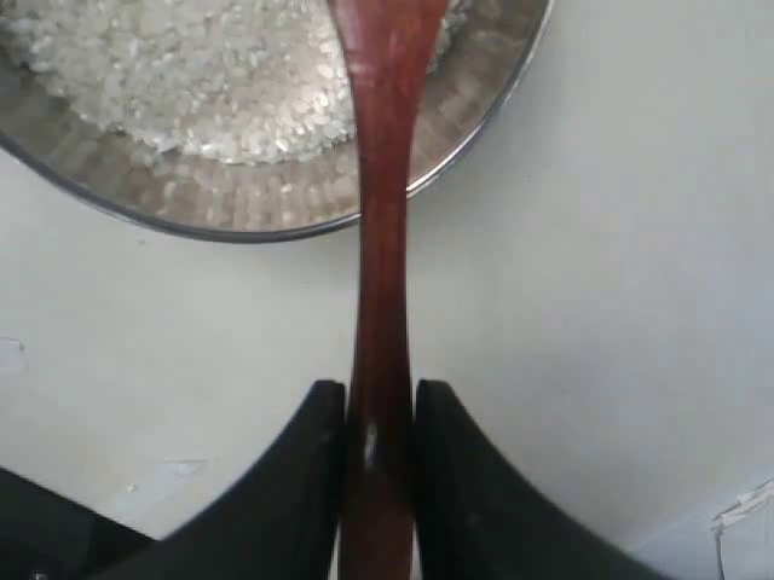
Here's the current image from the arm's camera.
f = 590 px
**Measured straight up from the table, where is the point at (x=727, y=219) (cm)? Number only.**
0.0

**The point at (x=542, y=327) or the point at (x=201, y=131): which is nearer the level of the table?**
point at (x=542, y=327)

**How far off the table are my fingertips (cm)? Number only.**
12.5

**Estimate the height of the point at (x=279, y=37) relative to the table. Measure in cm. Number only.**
4.3

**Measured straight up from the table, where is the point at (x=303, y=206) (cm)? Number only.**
5.6

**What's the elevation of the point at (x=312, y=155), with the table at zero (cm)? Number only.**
3.9

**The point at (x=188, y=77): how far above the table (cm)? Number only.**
4.4

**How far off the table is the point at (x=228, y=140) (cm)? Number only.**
4.2

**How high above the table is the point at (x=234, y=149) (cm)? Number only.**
4.1

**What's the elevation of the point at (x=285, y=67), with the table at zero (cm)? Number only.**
4.3

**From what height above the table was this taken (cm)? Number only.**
20.4

